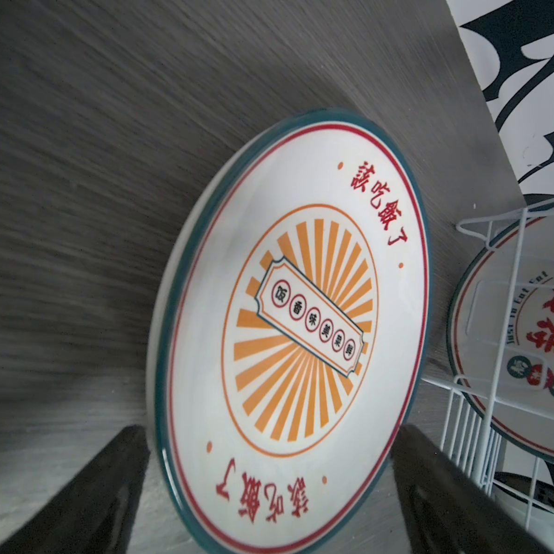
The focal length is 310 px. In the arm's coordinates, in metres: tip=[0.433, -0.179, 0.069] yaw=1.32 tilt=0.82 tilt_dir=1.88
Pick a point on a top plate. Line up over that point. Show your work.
Top plate: pixel (290, 315)
Going straight down, the gripper lands at: (205, 404)
Offset right in the image ≈ 0.050 m
Offset up in the image ≈ 0.025 m
Image right, in the arm's axes = (cos(yaw), sin(yaw)) = (cos(1.32), sin(1.32)) = (0.248, 0.969)
Image up, in the arm's axes = (-sin(yaw), cos(yaw)) = (-0.969, 0.248)
Move = offset right × image right + offset up × image up = 0.050 × (0.248, 0.969) + 0.025 × (-0.969, 0.248) = (-0.012, 0.055) m
Target = tip + move = (0.433, -0.179) + (-0.012, 0.055) = (0.421, -0.124) m
Length of the move = √((-0.012)² + 0.055²) = 0.056 m
Lined up to begin with (within 0.02 m)? 0.056 ≥ 0.02, so no
